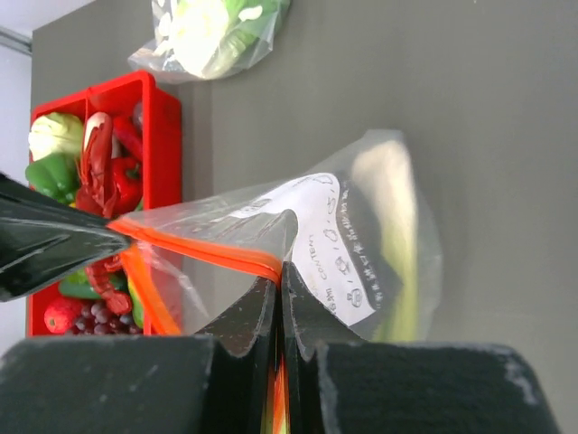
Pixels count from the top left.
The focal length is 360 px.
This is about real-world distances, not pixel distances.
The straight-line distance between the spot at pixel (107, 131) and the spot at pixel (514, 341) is 21.4 inches.
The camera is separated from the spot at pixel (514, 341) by 13.2 inches.
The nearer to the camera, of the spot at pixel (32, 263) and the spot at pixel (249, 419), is the spot at pixel (249, 419).
